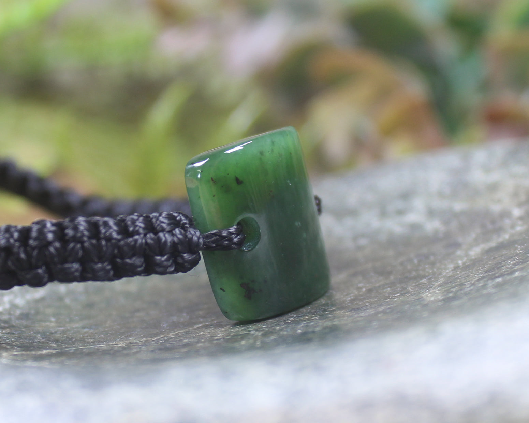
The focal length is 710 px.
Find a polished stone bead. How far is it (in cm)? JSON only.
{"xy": [264, 221], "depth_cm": 6.1}
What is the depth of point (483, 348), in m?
0.045
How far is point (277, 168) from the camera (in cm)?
6.1
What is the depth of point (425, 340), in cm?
4.6
